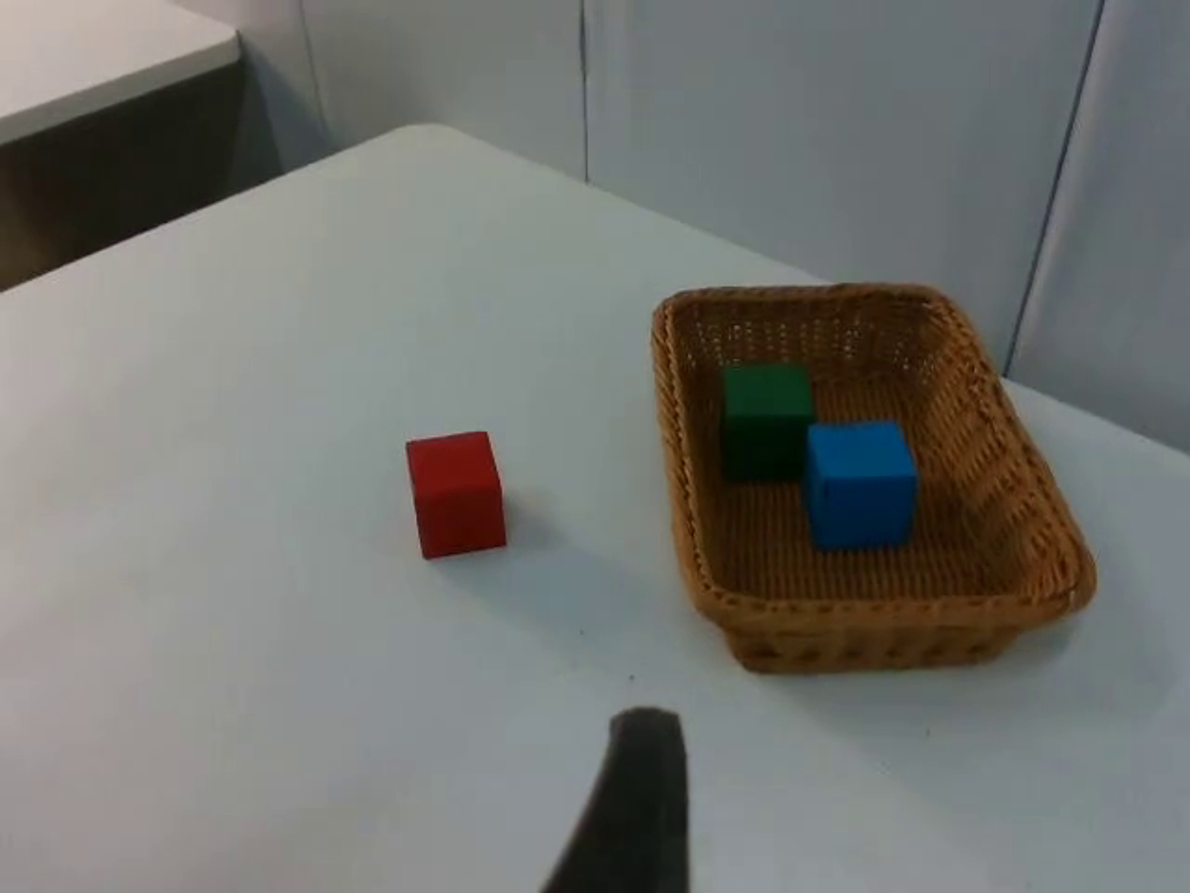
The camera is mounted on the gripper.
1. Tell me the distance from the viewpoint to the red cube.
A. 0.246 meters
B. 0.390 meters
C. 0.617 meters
C
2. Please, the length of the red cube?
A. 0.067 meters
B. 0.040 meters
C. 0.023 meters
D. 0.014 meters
A
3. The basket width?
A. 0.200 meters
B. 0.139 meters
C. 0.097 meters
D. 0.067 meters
A
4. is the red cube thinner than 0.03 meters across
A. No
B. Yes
A
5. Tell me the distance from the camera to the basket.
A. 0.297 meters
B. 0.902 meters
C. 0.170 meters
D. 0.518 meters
D
